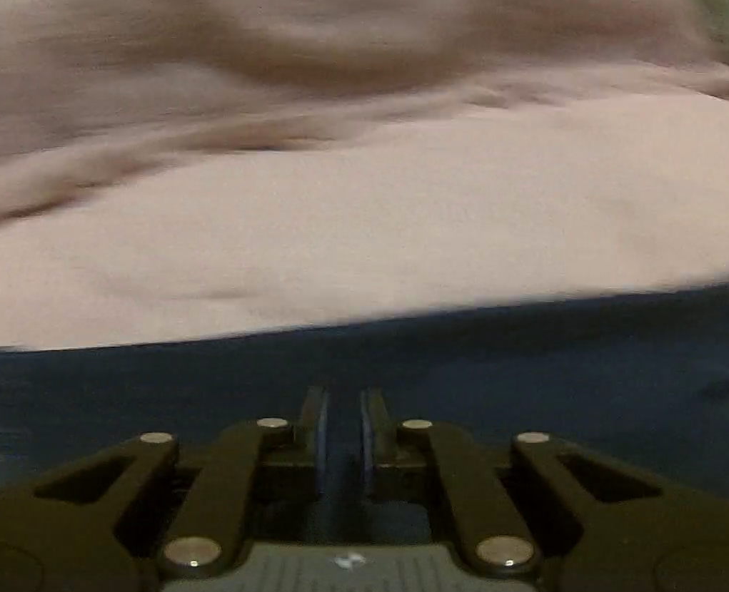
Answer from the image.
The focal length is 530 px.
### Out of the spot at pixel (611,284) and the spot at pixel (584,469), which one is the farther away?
The spot at pixel (611,284).

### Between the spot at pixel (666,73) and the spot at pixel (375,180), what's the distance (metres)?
0.331 m.

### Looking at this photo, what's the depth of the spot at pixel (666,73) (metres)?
0.395 m.

